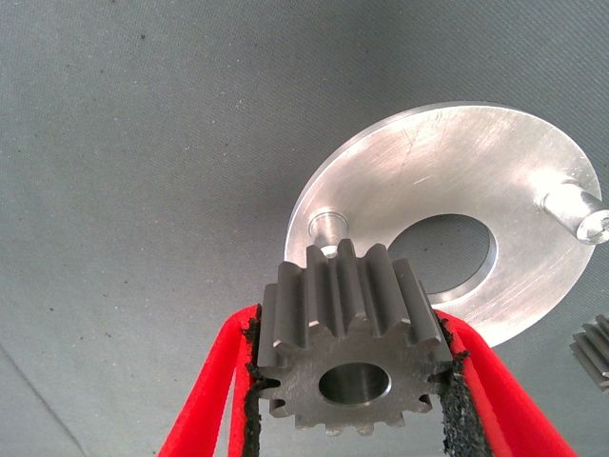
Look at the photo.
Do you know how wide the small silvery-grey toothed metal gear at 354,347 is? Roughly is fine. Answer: 4 cm
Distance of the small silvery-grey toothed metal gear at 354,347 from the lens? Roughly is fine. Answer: 7 cm
